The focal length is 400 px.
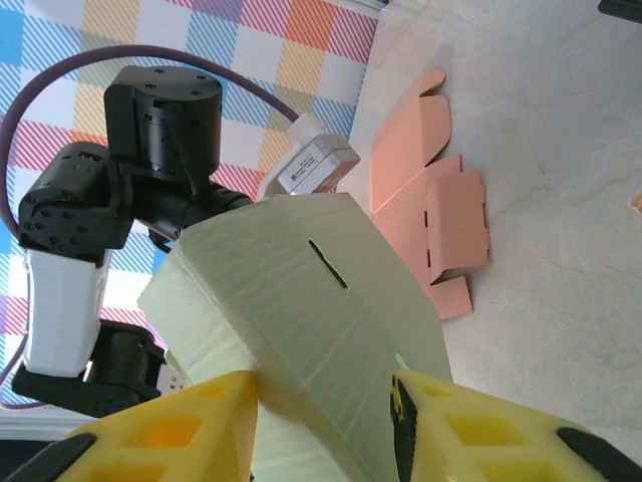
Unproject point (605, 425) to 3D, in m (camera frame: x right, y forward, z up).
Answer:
(0.172, 0.232, -0.109)

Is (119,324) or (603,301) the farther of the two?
(119,324)

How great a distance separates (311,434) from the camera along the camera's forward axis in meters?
0.092

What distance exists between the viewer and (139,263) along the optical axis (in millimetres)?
797

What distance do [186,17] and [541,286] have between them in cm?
74.2

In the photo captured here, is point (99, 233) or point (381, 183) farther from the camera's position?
point (381, 183)

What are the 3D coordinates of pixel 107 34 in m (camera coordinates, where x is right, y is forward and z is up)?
(-0.375, 0.702, 0.373)

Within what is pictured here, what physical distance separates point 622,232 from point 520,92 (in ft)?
0.540

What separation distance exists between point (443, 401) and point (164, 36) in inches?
32.48

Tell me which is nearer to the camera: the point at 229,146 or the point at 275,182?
the point at 275,182

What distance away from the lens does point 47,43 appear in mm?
687

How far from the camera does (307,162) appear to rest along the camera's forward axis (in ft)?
0.768

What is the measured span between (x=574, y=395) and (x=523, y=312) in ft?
0.223

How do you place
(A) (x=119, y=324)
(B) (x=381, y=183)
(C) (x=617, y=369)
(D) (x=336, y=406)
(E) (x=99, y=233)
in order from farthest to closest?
(B) (x=381, y=183) → (A) (x=119, y=324) → (E) (x=99, y=233) → (C) (x=617, y=369) → (D) (x=336, y=406)

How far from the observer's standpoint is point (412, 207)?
46.4 cm

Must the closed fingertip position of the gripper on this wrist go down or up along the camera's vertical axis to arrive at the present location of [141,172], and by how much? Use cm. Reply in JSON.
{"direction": "up", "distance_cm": 8.3}

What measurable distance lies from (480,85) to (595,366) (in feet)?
0.941

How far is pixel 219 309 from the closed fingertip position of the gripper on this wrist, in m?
0.031

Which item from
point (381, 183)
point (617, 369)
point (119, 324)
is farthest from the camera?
point (381, 183)

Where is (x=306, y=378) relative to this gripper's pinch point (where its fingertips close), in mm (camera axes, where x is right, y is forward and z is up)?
(-4, 2, 2)

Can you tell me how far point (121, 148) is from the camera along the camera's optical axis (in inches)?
10.18

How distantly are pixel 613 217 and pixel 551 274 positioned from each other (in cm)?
5.7

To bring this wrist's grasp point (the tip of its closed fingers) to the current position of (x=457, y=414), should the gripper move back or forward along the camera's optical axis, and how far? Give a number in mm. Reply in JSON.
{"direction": "back", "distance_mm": 23}

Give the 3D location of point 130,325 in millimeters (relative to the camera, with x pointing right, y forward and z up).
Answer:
(-223, 471, -100)

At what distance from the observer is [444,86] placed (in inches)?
18.50

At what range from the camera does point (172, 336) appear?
0.341ft

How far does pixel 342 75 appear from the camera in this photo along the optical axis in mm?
809
